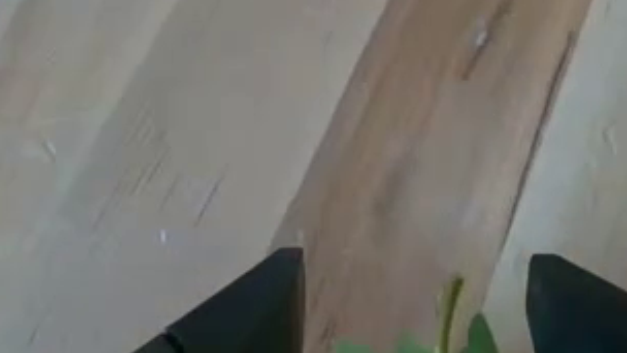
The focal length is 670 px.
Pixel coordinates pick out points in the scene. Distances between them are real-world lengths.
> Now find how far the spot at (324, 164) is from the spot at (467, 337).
Best guess: 4.6cm.
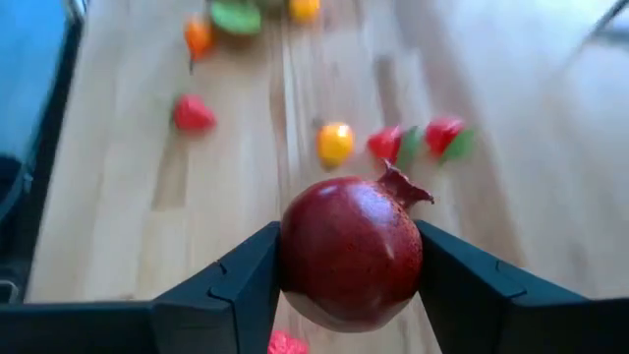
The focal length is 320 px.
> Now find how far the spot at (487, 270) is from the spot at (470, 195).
Best guess: 21.0cm.
